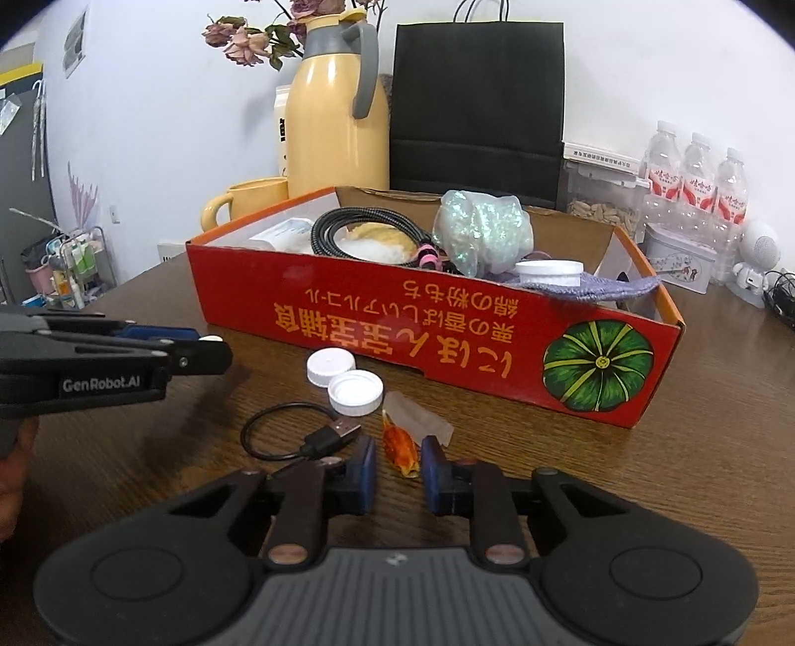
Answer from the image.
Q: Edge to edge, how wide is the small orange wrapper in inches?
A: 0.6
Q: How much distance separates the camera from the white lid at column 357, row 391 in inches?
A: 7.8
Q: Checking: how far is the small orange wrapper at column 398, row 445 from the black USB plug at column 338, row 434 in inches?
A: 1.1
